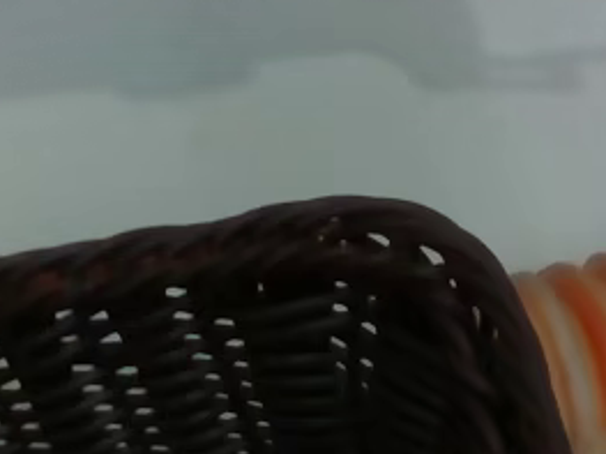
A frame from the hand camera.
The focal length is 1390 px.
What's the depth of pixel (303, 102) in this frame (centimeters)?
47.9 centimeters
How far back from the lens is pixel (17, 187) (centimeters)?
44.0 centimeters
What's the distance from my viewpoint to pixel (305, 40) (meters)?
0.499 meters
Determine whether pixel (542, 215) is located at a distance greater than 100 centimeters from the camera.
nope
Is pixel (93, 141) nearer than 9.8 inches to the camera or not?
nope
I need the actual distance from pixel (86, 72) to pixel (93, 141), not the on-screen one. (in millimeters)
32 millimeters
